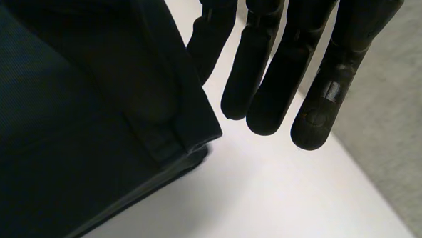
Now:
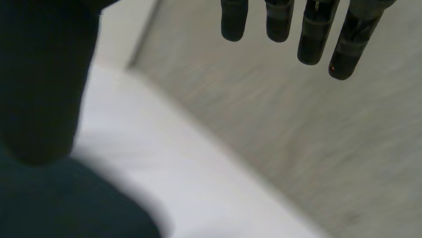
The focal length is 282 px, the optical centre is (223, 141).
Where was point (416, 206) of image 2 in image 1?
[410, 87]
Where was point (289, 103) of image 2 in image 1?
out of view
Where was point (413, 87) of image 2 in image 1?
out of view
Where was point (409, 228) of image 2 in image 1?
[395, 108]
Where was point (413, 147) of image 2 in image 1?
out of view
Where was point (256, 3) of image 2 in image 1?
out of view
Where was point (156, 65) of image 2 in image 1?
out of view
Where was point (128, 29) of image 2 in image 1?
out of view
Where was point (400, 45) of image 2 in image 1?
out of view
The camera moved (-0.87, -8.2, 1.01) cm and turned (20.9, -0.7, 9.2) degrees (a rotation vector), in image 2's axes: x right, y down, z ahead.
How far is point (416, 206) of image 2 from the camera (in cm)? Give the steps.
In image 1: (410, 87)
Lens distortion: small
Corrected for the turn = (410, 87) rotated by (-20.9, 0.7, -9.2) degrees = (408, 161)
Disparity in y = 161 - 206 = -45 px
Pixels from centre = 161 - 141 = 20 px
Depth = (focal length * move down - pixels from centre * move ahead) / disparity = (282 * (-8.2) - 20 * 1.01) / (-45) = (-2312.4 - 20.2) / (-45) = -2332.6 / (-45) = 51.8 cm
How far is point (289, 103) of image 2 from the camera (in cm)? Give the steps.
In image 1: out of view, so can't triangulate
Estimated depth: about 63.9 cm
